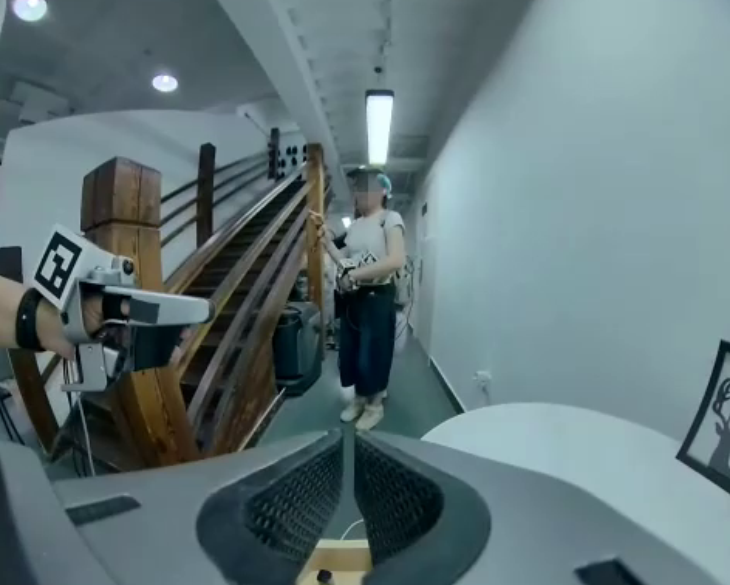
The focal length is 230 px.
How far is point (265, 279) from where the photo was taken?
1226 mm

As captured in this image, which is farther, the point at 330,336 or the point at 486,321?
the point at 330,336

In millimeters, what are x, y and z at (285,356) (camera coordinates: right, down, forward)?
(-609, 485, 1671)

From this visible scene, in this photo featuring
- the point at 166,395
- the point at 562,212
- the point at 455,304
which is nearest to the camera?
the point at 166,395

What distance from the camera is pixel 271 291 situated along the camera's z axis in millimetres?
1571

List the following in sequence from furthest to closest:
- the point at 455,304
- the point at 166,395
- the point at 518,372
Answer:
the point at 455,304 > the point at 518,372 > the point at 166,395

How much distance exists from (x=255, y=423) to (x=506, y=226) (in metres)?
1.772

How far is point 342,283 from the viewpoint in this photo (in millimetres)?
1230

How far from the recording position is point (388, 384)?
195.0 cm

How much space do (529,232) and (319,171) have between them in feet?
6.676

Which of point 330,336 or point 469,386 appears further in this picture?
point 330,336

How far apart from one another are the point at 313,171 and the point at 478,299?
6.310 feet

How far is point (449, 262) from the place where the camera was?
195.1 cm

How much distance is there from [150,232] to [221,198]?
9.087ft

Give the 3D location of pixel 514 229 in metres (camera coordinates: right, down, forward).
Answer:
(0.695, -0.304, 0.990)

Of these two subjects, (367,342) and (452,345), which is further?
(452,345)

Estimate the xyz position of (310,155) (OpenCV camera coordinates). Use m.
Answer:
(-0.548, -1.420, 2.220)

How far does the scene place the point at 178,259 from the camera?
2.075 m

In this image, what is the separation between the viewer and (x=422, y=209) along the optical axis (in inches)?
114.12

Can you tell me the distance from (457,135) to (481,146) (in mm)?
515

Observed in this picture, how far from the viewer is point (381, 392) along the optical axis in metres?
1.419

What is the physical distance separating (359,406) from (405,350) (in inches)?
56.55

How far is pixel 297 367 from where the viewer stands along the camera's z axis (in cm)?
173.9
